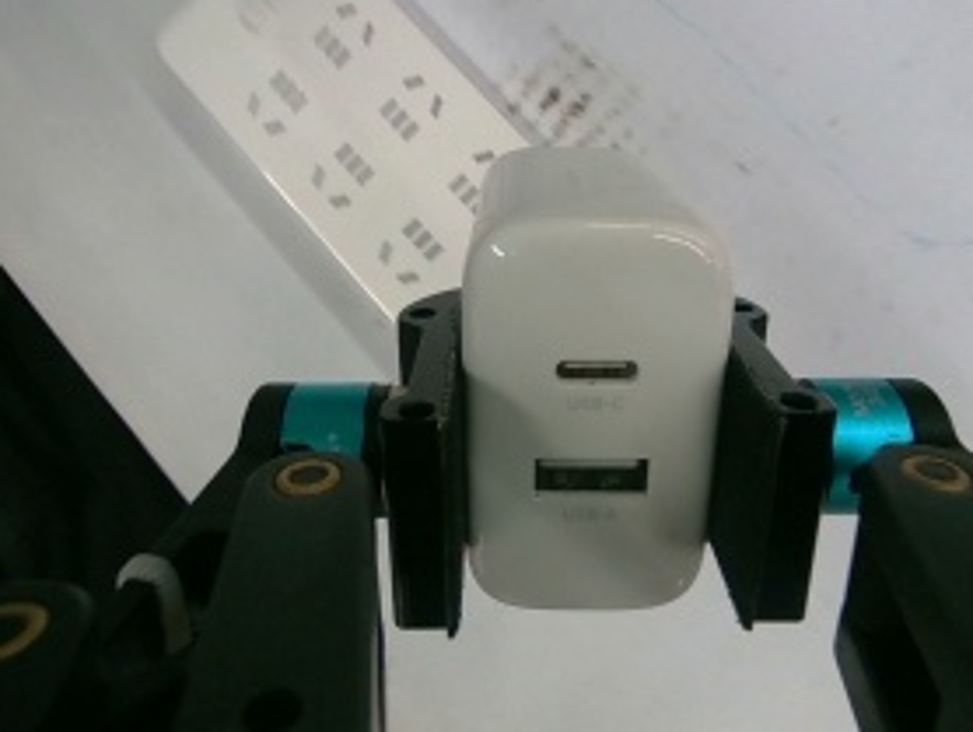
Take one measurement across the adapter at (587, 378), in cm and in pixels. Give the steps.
Actual span ≈ 3.0 cm
Opposite edges: (467, 378), (719, 378)
Apparent span = 719 - 467 = 252 px
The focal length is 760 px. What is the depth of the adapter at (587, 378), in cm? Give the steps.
Distance = focal length · actual span / apparent span = 760 · 3.0 / 252 = 9.0 cm
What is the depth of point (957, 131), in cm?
29.2
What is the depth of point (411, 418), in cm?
8.1
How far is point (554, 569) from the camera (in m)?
0.103
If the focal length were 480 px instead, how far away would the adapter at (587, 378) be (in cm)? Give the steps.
Distance = focal length · actual span / apparent span = 480 · 3.0 / 252 = 5.7 cm
